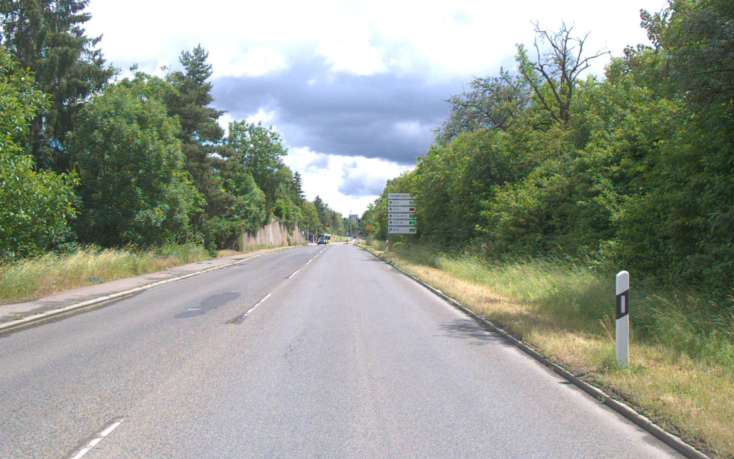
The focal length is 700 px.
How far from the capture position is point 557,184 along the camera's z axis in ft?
85.8

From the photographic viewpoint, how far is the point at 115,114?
3128 centimetres

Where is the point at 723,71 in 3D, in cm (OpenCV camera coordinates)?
(603, -254, 1194)

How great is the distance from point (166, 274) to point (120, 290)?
8.56m

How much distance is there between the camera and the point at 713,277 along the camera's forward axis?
11.7 metres

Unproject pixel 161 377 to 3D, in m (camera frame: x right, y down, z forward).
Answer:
(-2.21, 1.51, 7.51)

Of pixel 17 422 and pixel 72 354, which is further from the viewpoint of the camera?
pixel 72 354

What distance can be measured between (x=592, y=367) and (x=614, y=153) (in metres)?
15.0

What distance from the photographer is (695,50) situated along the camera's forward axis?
11824 mm

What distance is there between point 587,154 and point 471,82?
889 inches

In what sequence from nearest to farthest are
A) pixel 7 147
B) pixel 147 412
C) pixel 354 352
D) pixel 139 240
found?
1. pixel 147 412
2. pixel 354 352
3. pixel 7 147
4. pixel 139 240

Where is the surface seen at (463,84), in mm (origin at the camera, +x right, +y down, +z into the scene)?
(5937, -8553, 43494)

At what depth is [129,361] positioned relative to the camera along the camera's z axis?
28.3ft

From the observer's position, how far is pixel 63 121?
3180cm

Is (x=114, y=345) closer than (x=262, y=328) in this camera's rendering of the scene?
Yes

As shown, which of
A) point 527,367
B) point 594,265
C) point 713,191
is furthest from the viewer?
point 594,265

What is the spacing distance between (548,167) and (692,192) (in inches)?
527

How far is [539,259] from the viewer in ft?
66.8

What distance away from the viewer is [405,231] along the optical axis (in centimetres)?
6104

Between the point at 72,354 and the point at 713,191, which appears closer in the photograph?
the point at 72,354

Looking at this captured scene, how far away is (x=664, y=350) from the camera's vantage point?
367 inches

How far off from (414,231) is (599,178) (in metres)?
39.9

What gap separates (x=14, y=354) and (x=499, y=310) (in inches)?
315
